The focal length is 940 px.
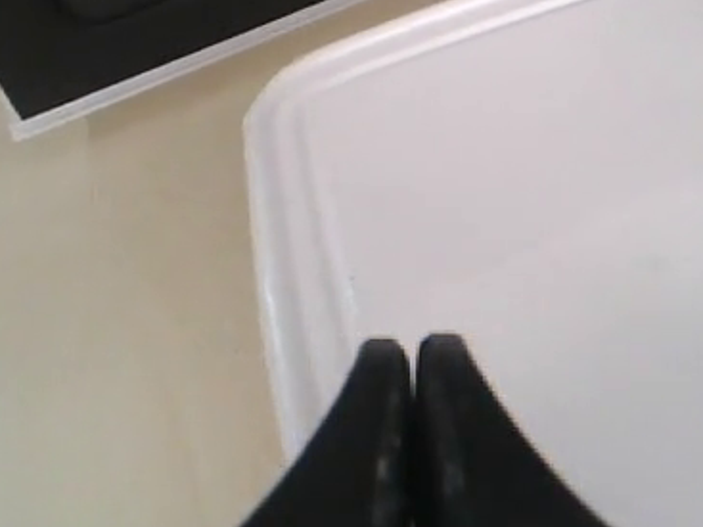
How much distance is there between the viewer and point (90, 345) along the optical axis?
269mm

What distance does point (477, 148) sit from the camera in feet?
0.905

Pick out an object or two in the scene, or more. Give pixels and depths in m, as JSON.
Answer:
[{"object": "container lid", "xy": [665, 211], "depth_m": 0.243}]

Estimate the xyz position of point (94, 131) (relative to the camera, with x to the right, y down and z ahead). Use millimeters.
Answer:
(-90, -47, 335)

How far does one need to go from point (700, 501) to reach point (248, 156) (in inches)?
6.69

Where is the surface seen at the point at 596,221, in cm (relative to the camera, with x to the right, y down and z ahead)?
(6.5, -1.1, 24.7)

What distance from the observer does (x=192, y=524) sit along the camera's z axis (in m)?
0.225

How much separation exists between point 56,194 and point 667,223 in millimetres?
195

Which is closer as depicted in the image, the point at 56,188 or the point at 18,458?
the point at 18,458

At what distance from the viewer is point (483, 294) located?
0.792 feet

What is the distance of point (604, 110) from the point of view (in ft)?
0.895

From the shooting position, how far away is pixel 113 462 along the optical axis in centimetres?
24.1

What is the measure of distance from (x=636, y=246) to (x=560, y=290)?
0.024m

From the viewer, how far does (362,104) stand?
301 mm

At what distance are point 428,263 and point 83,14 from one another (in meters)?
0.142

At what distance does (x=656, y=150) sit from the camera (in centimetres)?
25.8

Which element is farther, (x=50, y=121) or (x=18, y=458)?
(x=50, y=121)

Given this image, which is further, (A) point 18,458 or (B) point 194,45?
(B) point 194,45
